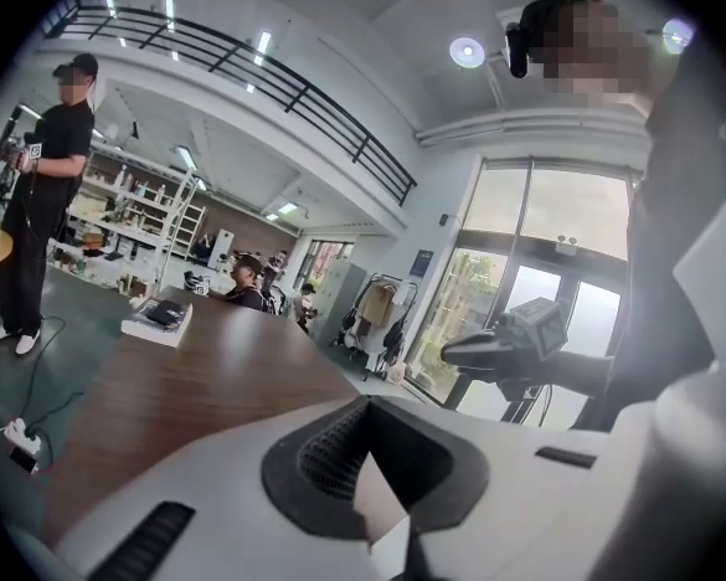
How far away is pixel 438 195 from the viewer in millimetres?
3154

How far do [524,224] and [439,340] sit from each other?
218.1 cm

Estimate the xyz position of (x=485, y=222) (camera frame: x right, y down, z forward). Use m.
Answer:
(1.969, -1.118, 2.649)

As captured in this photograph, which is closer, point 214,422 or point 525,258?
point 214,422

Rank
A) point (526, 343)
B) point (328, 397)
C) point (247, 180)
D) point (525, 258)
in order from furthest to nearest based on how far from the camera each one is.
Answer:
point (247, 180) > point (525, 258) > point (328, 397) > point (526, 343)

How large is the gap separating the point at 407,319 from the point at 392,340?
47.7cm

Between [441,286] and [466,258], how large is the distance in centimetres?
59.2

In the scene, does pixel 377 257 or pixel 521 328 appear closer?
pixel 521 328

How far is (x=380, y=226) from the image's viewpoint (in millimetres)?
3343

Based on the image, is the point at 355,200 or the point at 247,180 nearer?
the point at 355,200

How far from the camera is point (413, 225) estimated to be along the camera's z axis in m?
3.36

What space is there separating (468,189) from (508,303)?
2.05 metres

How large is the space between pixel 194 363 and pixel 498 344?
0.71 metres

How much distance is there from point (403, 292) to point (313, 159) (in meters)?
2.30

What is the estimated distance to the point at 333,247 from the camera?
227.30 inches

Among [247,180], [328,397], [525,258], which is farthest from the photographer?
[247,180]

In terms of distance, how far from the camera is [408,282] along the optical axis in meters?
2.78

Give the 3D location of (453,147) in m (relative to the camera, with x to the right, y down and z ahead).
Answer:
(1.884, -3.065, 3.248)

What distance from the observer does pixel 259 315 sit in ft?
3.40

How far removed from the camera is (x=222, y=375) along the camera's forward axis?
42.7 cm

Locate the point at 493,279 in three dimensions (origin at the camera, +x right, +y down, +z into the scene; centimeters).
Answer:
(184.4, -17.1, 235.7)

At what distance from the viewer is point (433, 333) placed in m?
2.82

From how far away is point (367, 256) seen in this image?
4.02m
